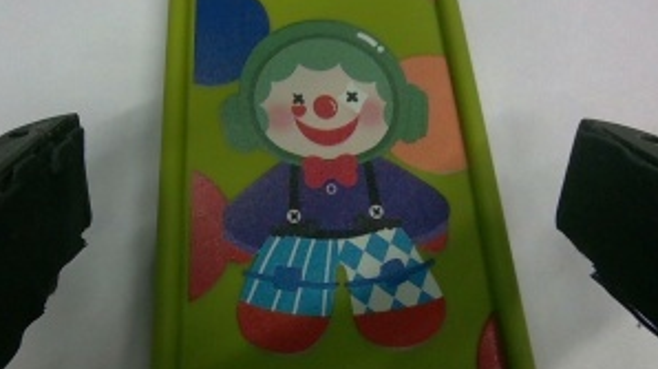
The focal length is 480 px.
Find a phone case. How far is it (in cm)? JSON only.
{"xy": [338, 275], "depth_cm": 10.0}
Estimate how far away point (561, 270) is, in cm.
11.0
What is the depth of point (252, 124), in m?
0.113
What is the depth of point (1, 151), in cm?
7.2
